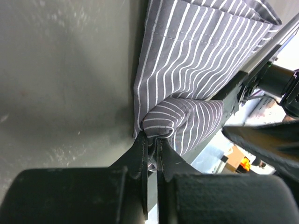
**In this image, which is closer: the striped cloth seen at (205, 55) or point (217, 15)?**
point (217, 15)

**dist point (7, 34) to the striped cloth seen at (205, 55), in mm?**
117

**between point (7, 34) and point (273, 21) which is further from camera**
point (273, 21)

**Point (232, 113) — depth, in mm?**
408

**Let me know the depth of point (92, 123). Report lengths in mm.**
114

